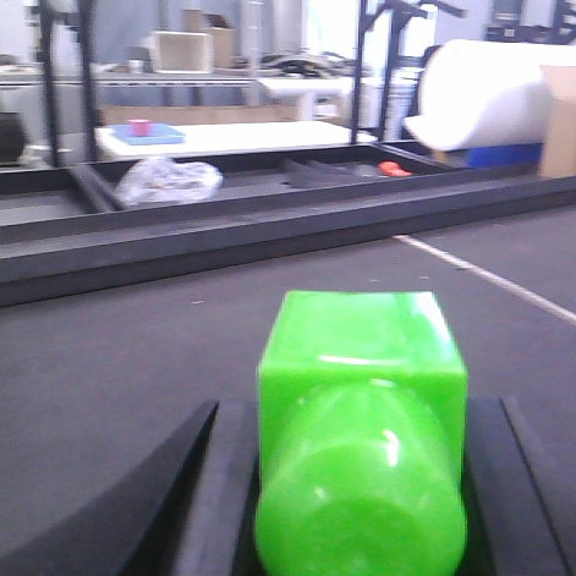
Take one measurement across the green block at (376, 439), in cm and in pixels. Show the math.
Actual span ~ 3.4 cm
Opposite edges: (259, 439), (465, 439)
Apparent span = 465 - 259 = 206 px
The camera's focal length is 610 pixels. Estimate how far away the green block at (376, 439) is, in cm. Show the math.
Distance = focal length * actual span / apparent span = 610 * 3.4 / 206 = 10.1 cm
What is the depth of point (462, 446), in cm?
10.1
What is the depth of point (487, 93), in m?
1.800
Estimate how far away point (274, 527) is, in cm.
8.9
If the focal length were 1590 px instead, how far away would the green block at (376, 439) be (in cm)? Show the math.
Distance = focal length * actual span / apparent span = 1590 * 3.4 / 206 = 26.2 cm
